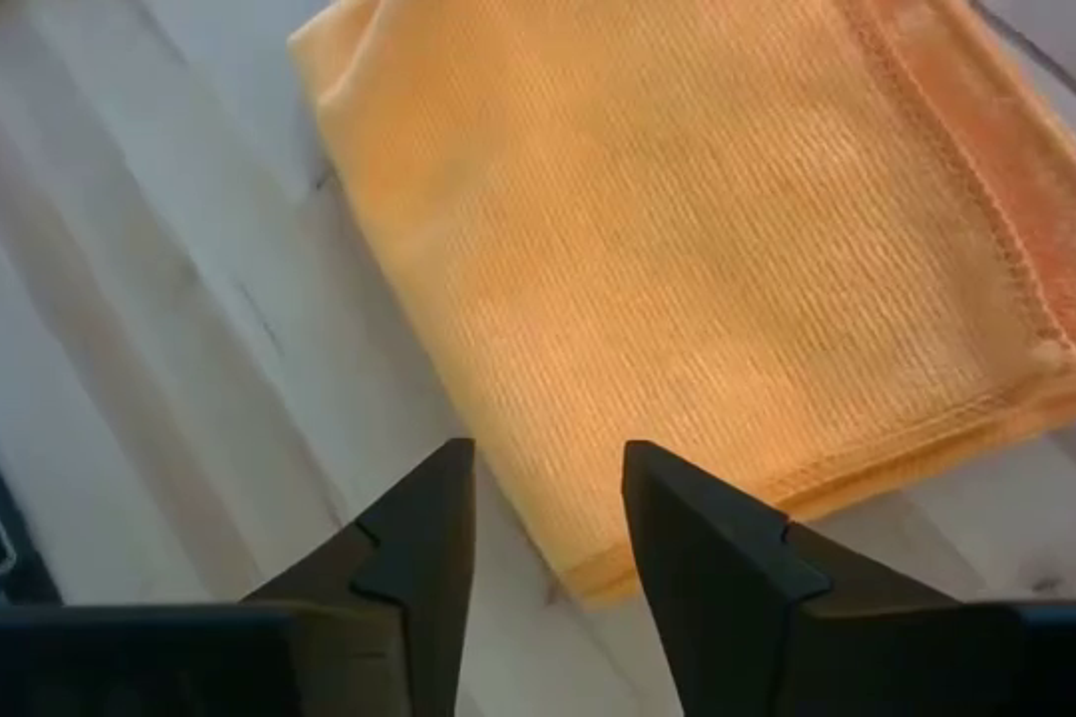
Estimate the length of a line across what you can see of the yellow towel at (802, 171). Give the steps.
Actual size ≈ 15.4 cm
Edge pixels: (415, 323), (1024, 85)
Apparent size = √((1024 − 415)² + (323 − 85)²) = 654 px
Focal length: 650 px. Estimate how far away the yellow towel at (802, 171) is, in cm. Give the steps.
Depth = focal length × actual size ÷ apparent size = 650 × 15.4 ÷ 654 = 15.3 cm
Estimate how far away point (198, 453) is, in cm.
24.0
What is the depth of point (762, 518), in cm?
7.7
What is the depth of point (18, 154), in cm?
28.3
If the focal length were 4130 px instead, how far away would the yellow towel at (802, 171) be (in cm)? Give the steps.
Depth = focal length × actual size ÷ apparent size = 4130 × 15.4 ÷ 654 = 97.3 cm
